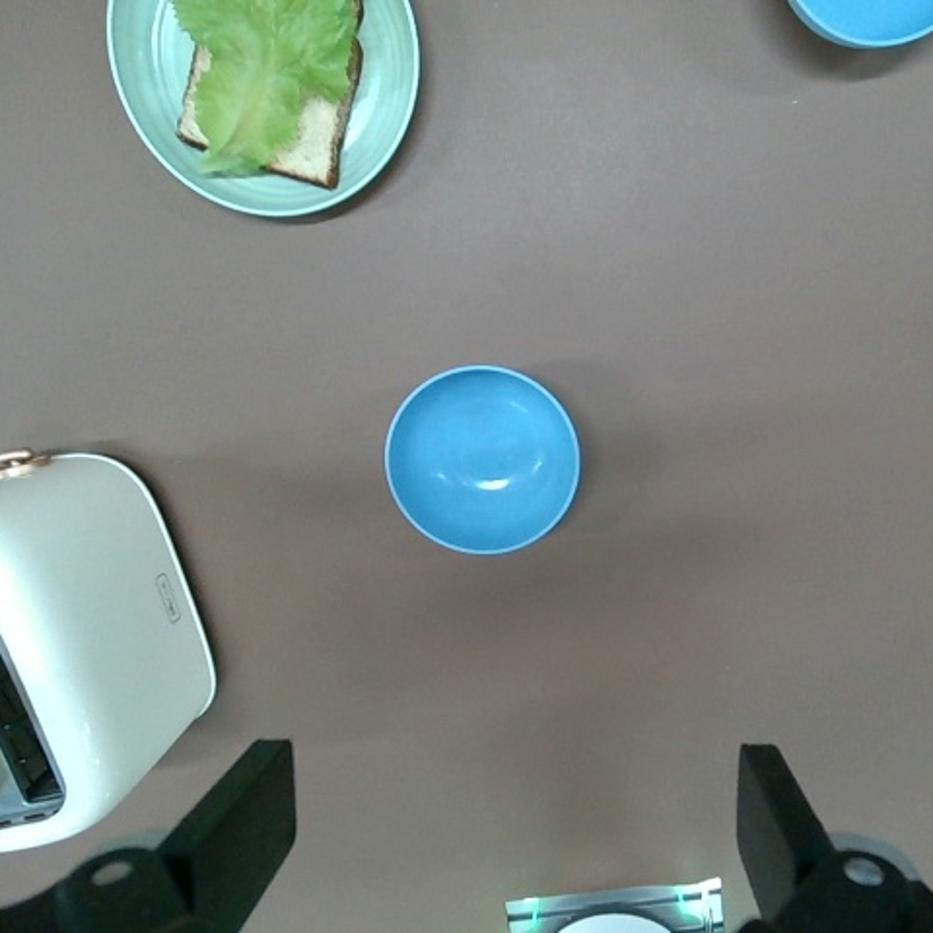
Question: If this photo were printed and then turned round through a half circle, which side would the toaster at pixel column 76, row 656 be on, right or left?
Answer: right

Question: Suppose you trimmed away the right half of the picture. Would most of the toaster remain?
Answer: yes

